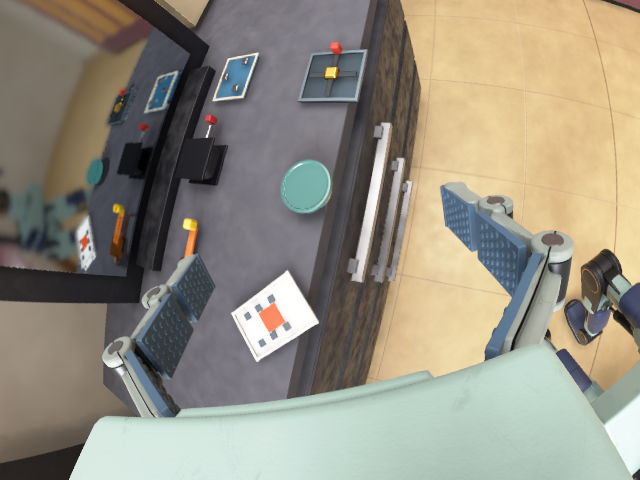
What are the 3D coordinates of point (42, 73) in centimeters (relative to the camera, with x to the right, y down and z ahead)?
(-50.6, -30.3, 35.8)

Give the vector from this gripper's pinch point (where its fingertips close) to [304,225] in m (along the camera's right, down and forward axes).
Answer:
(-0.027, -0.025, 0.375)

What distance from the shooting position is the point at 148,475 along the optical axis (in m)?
0.037

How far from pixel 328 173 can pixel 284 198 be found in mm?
87

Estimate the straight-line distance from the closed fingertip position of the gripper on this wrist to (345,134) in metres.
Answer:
0.433

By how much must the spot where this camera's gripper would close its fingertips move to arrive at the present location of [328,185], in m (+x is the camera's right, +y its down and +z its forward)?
(0.013, -0.087, 0.329)

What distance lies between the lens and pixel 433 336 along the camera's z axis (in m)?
1.145

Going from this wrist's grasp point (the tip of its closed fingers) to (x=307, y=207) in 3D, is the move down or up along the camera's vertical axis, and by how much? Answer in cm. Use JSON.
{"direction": "up", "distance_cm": 5.2}

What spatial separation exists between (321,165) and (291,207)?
3.37 inches

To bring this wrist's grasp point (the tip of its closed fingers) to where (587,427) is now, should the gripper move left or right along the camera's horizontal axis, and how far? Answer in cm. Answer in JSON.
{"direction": "right", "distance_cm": 3.4}

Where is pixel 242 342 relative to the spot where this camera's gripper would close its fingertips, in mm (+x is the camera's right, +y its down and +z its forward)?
(-147, 195, 394)

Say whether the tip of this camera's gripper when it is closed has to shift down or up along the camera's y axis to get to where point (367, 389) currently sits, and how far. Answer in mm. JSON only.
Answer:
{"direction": "down", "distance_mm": 27}

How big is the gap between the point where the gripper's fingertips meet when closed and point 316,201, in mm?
342

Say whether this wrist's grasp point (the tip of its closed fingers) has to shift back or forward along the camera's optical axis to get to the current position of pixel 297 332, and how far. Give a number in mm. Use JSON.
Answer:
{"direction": "forward", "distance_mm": 340}

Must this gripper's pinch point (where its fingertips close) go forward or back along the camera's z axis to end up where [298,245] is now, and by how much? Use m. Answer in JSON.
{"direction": "forward", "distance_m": 0.374}

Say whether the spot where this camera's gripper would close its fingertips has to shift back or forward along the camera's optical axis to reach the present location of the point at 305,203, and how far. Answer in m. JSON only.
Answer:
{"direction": "forward", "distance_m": 0.343}

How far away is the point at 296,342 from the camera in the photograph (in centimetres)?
52.3

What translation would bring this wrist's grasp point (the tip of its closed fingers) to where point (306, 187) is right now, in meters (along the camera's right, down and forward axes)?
(-0.022, -0.086, 0.346)

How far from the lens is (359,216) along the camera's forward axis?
0.663m

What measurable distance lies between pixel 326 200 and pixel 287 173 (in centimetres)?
8.8
